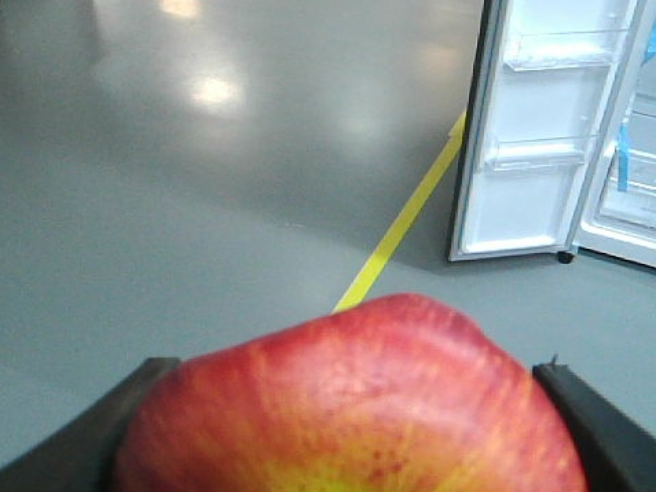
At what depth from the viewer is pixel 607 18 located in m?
1.510

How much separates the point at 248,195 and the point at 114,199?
0.421 meters

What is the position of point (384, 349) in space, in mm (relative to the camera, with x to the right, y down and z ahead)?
(8, 14, 91)

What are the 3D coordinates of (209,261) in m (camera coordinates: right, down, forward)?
(-0.341, 0.046, 1.978)

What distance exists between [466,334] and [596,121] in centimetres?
171.8

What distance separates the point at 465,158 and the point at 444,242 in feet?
1.347

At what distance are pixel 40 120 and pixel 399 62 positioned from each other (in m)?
1.509

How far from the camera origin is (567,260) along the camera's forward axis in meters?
1.964

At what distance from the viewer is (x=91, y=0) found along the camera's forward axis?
358.0 centimetres

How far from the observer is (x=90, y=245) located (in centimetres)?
203.8

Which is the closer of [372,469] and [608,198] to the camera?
[372,469]

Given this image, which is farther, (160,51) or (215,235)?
(160,51)

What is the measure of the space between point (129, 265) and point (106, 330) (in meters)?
0.255

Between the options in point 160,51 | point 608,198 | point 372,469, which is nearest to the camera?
point 372,469

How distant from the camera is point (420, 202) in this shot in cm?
220.6

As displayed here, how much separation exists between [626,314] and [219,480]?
1.921 meters

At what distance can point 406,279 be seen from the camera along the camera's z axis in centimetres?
191.9

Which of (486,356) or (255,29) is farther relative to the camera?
(255,29)

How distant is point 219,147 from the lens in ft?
8.123

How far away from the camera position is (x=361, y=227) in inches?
82.88

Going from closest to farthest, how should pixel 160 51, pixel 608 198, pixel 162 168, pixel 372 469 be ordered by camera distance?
pixel 372 469 < pixel 608 198 < pixel 162 168 < pixel 160 51

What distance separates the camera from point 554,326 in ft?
5.834

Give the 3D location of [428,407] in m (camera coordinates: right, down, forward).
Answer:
(0.013, 0.021, 0.086)
